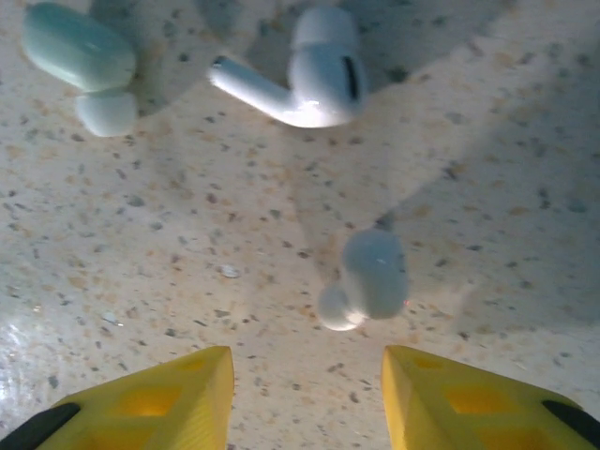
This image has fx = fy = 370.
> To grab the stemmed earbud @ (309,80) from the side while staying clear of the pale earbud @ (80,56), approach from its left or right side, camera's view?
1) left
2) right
2
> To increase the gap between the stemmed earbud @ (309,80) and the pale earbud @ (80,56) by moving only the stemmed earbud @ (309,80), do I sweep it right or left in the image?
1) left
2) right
2
